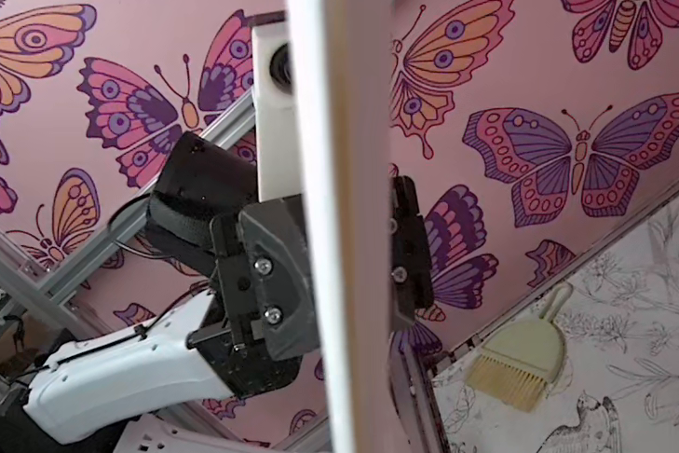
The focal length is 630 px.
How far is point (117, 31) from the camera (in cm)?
67.9
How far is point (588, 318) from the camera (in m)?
0.700
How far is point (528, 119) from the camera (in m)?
0.761
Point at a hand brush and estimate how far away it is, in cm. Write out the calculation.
Location: (521, 358)
Endpoints: (495, 397), (568, 285)
Apparent span = sqrt((568 - 495)^2 + (397 - 285)^2) = 134 px
Physical span ≈ 15.3 cm
Depth = focal length * physical span / apparent span = 630 * 15.3 / 134 = 71.9 cm
